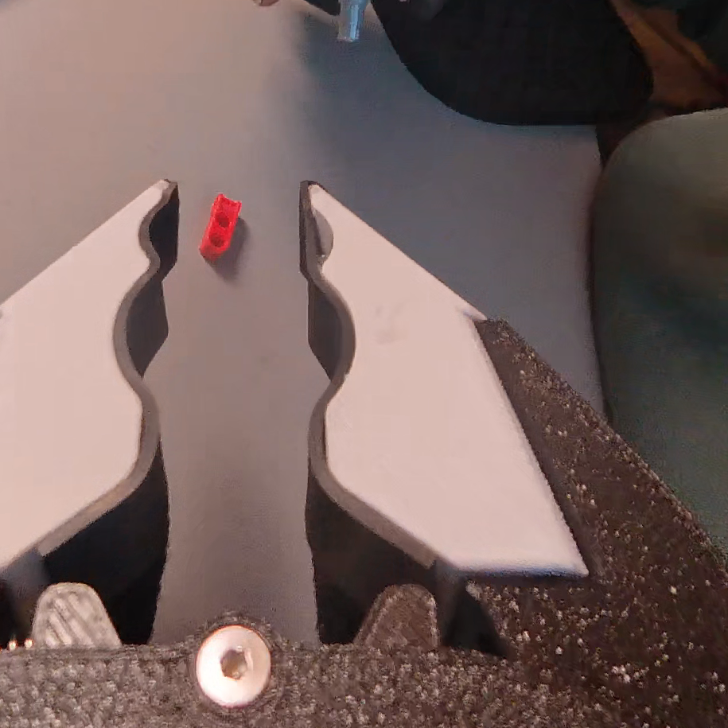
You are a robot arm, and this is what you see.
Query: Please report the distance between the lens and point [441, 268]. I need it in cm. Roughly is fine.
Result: 26
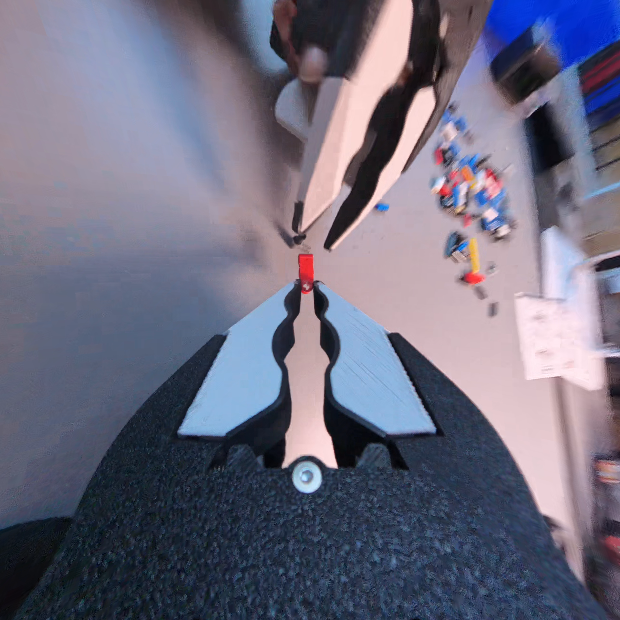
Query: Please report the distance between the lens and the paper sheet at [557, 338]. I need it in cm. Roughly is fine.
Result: 36
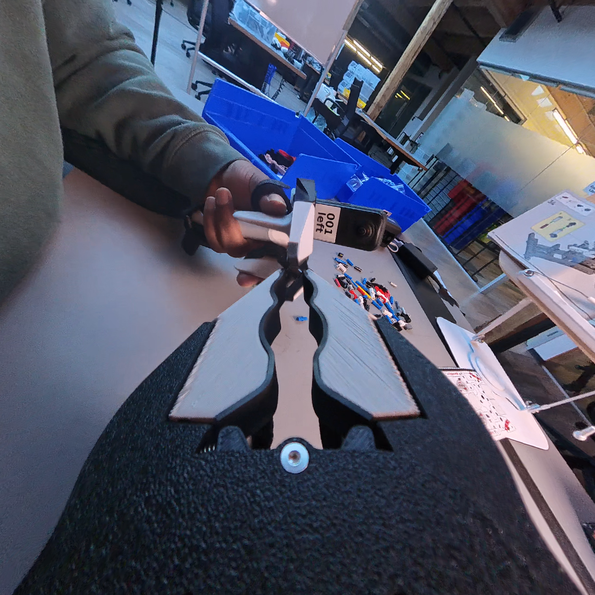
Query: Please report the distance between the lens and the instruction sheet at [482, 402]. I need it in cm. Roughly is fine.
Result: 39
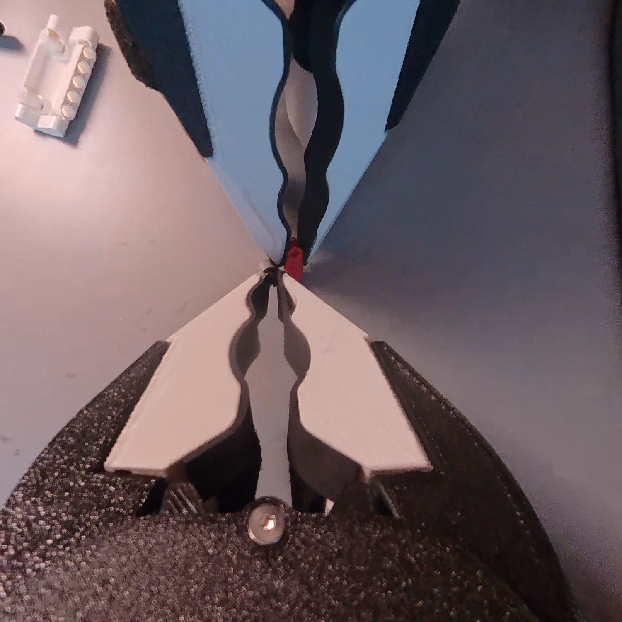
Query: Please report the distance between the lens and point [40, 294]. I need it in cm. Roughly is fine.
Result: 16
